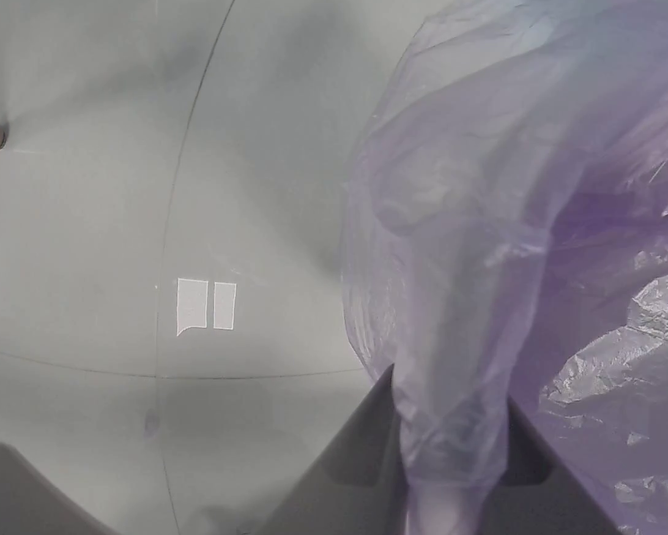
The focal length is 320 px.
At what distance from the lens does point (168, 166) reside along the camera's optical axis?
12.64 inches

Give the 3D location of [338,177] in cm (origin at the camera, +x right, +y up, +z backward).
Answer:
(0.3, 11.9, -42.0)

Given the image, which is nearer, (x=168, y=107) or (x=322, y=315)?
(x=168, y=107)

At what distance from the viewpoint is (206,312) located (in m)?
0.374

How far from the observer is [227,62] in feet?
1.038

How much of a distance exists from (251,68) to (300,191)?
160 millimetres

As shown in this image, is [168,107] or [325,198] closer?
[168,107]

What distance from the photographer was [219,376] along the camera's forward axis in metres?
0.393

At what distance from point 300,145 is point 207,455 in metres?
0.413

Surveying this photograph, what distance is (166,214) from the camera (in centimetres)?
33.3

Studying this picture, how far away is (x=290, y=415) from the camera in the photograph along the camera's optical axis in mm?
444

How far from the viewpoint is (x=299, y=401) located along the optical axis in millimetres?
445

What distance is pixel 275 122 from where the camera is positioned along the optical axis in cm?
36.1

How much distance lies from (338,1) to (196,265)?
0.385 metres

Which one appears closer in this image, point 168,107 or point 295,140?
point 168,107

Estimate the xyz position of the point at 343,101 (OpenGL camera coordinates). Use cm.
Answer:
(0.4, 22.0, -39.2)

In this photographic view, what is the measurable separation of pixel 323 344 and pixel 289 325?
59mm

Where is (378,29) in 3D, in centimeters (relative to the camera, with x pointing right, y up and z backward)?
(4.7, 34.8, -38.4)

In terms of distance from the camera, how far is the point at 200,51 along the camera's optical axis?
30.1cm

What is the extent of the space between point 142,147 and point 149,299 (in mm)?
156

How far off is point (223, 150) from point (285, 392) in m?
0.310
